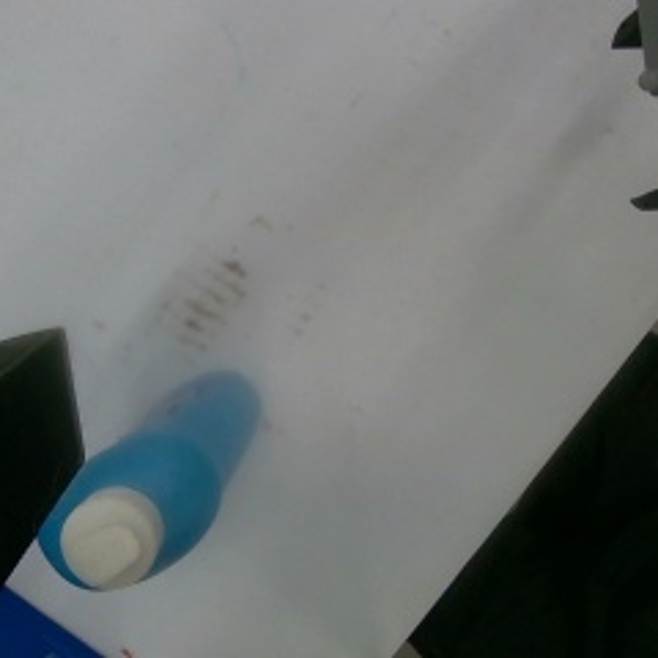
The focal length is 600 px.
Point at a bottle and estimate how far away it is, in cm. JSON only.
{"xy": [171, 475], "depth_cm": 22.0}
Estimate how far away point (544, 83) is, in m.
0.37
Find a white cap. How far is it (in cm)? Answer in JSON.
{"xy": [111, 538], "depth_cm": 19.2}
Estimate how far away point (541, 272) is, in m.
0.38
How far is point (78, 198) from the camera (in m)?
0.38
